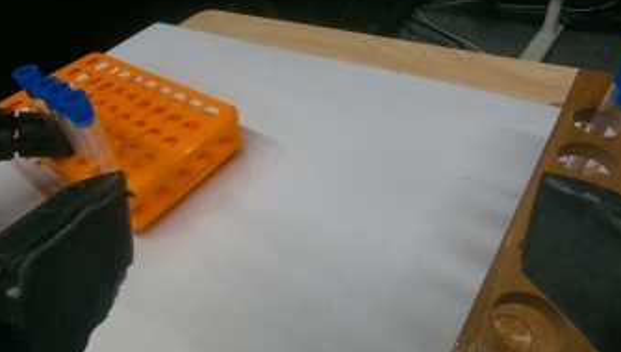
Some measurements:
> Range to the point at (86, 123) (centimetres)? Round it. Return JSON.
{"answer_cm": 23}
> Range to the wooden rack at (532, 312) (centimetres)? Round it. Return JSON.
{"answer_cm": 15}
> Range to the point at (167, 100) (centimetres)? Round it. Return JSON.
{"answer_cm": 34}
